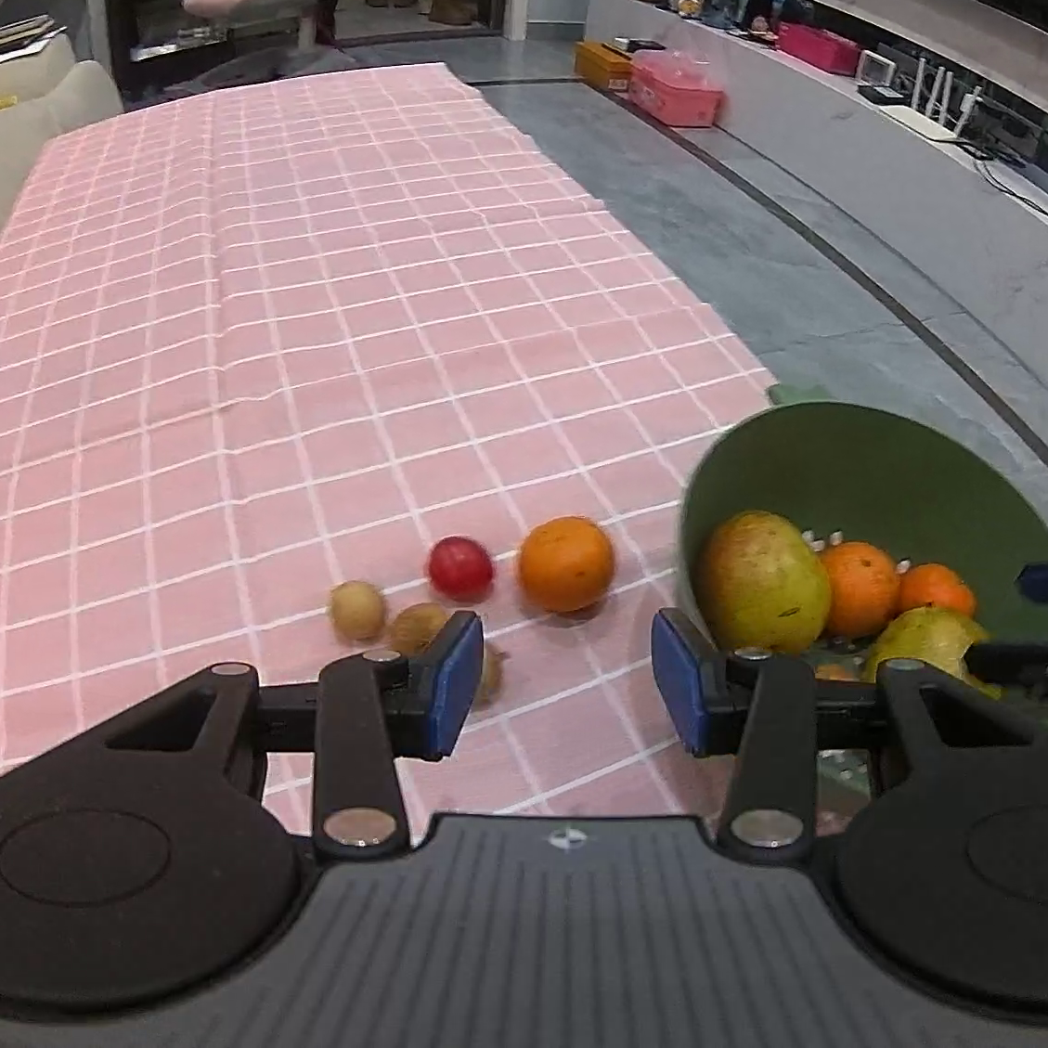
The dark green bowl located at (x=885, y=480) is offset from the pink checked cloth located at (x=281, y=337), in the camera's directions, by 35.5cm right, 9.2cm down and 10.0cm back.
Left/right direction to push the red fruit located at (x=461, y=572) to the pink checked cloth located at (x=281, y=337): left.
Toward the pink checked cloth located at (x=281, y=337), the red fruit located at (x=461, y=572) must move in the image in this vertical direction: up.
